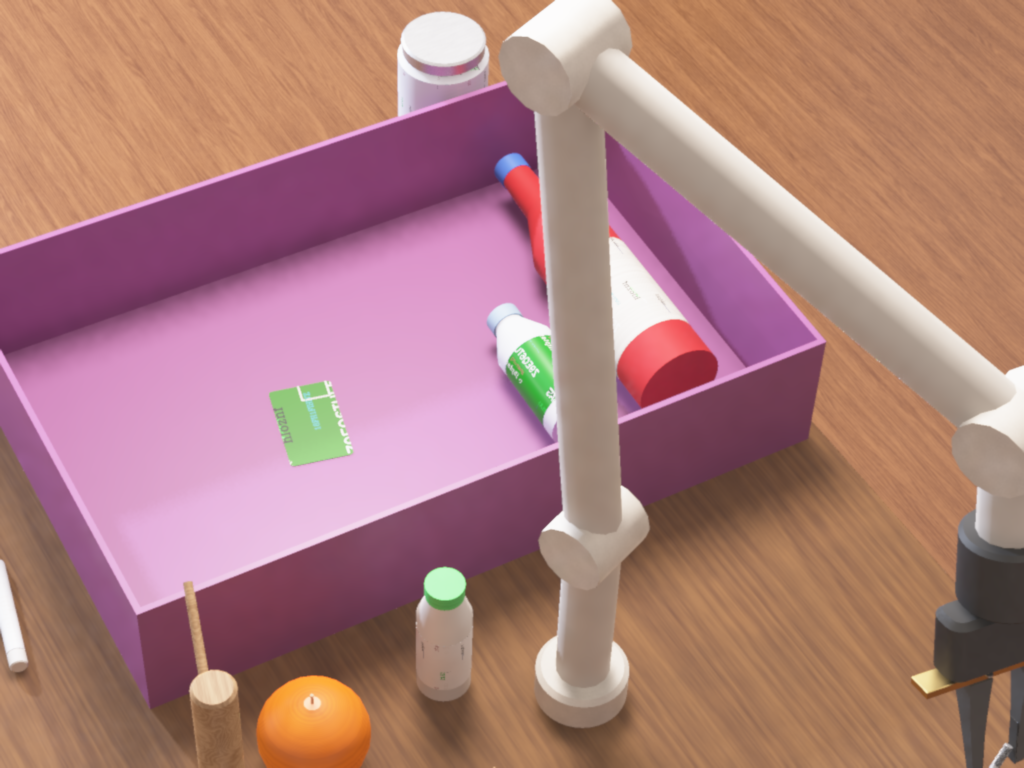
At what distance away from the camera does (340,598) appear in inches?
72.86

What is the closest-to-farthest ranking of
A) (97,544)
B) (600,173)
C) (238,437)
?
1. (600,173)
2. (97,544)
3. (238,437)

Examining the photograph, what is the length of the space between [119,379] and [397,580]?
341 millimetres

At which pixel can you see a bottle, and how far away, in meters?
(444, 637), 1.778 meters

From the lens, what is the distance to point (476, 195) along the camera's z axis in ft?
7.270

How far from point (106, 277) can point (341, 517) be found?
1.014 feet

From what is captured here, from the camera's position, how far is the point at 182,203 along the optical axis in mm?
2045

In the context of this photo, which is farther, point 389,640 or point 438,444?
point 438,444

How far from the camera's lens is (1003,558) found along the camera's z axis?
143.7 cm

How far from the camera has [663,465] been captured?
1.948 m

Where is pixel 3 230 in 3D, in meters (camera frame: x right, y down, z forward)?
(-0.692, -0.209, 3.261)

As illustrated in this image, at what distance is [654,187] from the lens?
2.121 meters

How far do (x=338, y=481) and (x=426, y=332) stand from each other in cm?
18.5

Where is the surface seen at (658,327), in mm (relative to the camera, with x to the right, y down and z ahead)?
(123, -47, 2004)

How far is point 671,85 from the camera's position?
3506mm

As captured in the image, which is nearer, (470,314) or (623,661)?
(623,661)

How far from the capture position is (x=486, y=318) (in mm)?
2110

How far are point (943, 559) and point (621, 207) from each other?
3.030ft
